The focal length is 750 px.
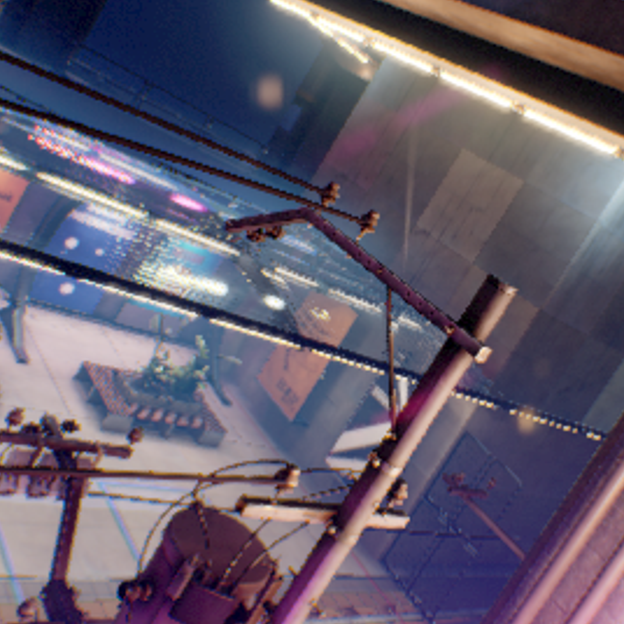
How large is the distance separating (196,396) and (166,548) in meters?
19.6

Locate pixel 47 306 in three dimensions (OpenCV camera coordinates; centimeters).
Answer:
(-864, -28, 2674)

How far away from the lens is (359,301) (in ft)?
62.4

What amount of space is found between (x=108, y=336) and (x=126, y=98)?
61.2 ft

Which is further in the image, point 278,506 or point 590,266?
point 590,266

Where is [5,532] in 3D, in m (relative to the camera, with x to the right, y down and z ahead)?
(-5.92, 4.34, 16.15)

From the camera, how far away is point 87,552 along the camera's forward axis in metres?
16.8

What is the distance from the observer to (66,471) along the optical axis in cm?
378

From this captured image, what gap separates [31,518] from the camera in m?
16.9

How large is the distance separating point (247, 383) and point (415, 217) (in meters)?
9.30

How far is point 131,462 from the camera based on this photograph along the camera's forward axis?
68.3 feet

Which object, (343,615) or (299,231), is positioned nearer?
(343,615)

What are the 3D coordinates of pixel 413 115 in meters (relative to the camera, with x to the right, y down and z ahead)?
(3.83, -7.21, 26.57)

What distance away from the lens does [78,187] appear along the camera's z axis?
14090mm

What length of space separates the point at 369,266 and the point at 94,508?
48.6 feet

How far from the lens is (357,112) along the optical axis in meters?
28.9

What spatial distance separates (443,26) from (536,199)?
927 cm

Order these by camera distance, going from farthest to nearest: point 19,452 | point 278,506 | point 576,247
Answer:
point 576,247, point 19,452, point 278,506

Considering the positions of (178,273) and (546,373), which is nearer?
(546,373)

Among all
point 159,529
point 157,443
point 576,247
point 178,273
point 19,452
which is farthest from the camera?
point 178,273

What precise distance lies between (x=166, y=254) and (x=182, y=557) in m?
23.1

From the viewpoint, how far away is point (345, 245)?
5.44m

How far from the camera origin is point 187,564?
5.40 metres
